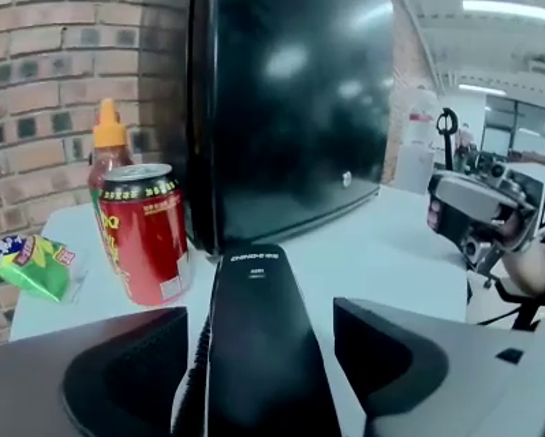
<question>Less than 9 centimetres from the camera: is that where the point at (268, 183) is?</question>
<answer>no</answer>
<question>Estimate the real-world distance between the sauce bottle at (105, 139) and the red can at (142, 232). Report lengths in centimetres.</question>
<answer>approximately 10.6 centimetres</answer>
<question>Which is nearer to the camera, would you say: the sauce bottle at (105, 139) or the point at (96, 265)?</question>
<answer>the sauce bottle at (105, 139)</answer>
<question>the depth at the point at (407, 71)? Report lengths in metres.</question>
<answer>approximately 1.721 metres</answer>
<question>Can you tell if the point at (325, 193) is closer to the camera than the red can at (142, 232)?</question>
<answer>no</answer>
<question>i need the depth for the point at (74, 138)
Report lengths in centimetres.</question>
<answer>approximately 30.8 centimetres</answer>
